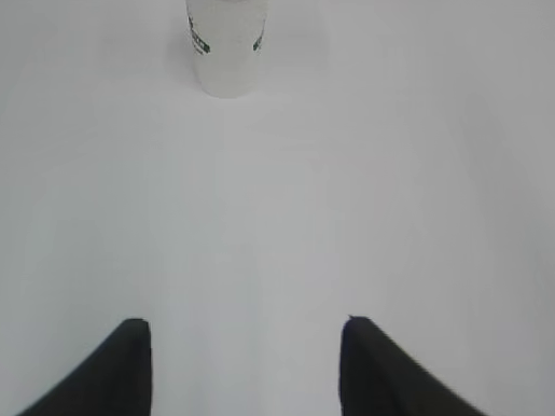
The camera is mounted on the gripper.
> If I wanted my jaws lined up with the paper cup at column 229, row 32, how far would I slide sideways?
Left 1.1 cm
> Would the paper cup at column 229, row 32 remain out ahead of the end effector after it moves 78 cm forward? True or false?
False
